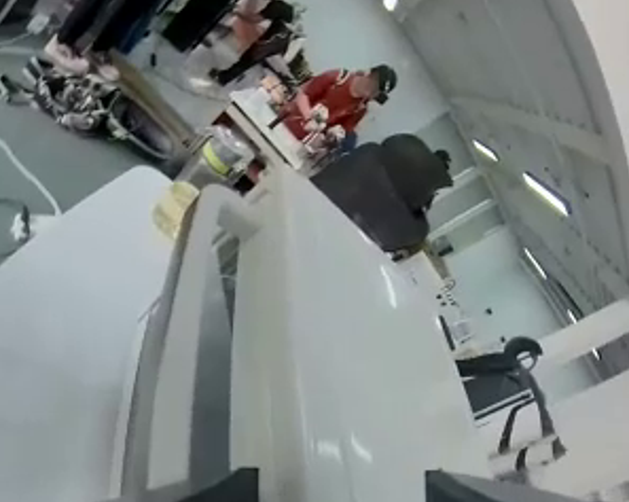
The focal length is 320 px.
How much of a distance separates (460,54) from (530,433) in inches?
200.63

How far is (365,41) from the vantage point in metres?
5.73

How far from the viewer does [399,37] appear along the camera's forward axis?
219.79 inches

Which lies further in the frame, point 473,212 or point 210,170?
point 473,212

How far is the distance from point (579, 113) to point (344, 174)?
9.087 feet

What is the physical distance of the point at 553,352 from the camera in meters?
2.50

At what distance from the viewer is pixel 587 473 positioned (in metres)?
1.95

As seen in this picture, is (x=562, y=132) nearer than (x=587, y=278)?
Yes

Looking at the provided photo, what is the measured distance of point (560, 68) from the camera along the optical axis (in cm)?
227.4

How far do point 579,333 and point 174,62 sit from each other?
206.25 inches

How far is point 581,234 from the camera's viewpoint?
3.58 metres

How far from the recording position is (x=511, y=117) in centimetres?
384.4

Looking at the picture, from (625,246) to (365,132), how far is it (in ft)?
16.33

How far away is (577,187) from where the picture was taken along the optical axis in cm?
317.1

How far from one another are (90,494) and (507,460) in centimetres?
333.5

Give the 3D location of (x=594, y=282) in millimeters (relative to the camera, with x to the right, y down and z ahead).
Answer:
(4293, 305, 3882)

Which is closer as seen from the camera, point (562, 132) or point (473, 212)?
point (562, 132)

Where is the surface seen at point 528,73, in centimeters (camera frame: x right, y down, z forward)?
(220.9, -200.6, 287.7)

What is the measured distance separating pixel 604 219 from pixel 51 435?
439.6cm

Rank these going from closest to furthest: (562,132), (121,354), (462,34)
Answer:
(121,354), (562,132), (462,34)

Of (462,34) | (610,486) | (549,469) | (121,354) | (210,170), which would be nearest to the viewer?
(121,354)

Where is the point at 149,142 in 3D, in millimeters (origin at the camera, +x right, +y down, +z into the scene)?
(-893, -609, 1653)

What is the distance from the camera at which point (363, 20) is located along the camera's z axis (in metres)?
5.58
